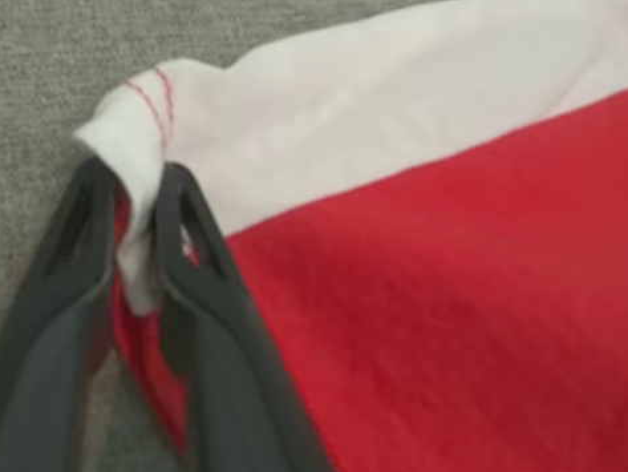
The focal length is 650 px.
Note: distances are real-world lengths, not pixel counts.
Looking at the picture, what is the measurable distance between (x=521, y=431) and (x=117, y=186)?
0.236 feet

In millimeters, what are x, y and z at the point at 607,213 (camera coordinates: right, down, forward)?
(52, -5, 138)

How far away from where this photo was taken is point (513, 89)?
137mm

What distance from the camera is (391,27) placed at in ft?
0.403

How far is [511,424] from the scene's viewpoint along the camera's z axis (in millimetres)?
114

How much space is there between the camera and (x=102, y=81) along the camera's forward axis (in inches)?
3.68

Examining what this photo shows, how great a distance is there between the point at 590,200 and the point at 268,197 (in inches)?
2.54

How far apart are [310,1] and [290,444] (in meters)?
0.081

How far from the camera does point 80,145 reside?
88 mm

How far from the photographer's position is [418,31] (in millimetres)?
126

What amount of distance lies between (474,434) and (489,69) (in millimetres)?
66

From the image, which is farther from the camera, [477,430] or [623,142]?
[623,142]

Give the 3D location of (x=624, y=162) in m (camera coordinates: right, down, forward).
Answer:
(0.058, -0.015, 0.145)

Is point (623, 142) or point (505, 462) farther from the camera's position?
point (623, 142)

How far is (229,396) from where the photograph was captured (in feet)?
0.223

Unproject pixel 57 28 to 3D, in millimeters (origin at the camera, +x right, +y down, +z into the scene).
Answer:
(-38, -32, 92)

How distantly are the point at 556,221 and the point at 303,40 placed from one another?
5.6 centimetres

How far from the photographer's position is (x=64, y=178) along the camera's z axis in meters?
0.087

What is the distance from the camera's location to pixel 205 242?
86 millimetres

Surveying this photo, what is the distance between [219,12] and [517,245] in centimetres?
6.4
